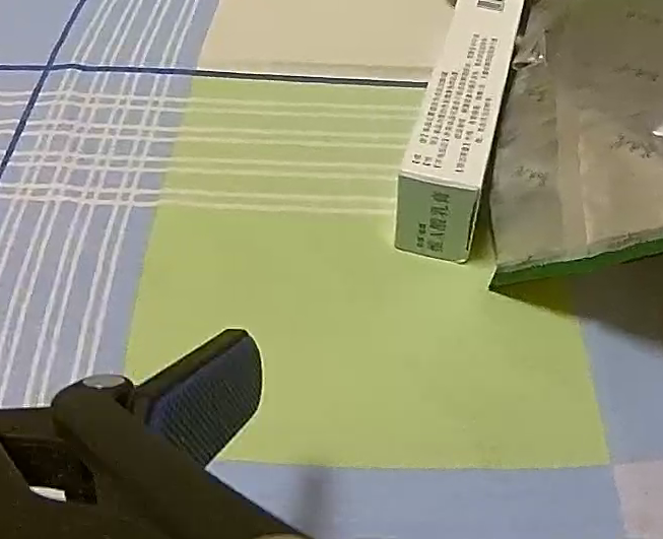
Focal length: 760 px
<question>Hey, which is nearer the camera, the surface at (187, 143) or the surface at (538, 68)?</question>
<answer>The surface at (538, 68).</answer>
<question>From the camera, how far is the surface at (311, 201), in metres?</question>
<answer>About 0.278 meters.</answer>
<question>Estimate how far from the lens the surface at (404, 371) is. Answer in metres.</question>
<answer>About 0.236 meters.</answer>
<question>Camera-to-surface at (270, 356) range, in metres?</question>
<answer>About 0.239 meters.</answer>
<question>Please verify whether the lens is less than 0.1 meters from the surface at (245, 255).</question>
<answer>No.</answer>
<question>How much distance separates the camera from the surface at (18, 173), in metres?</question>
<answer>About 0.288 meters.</answer>
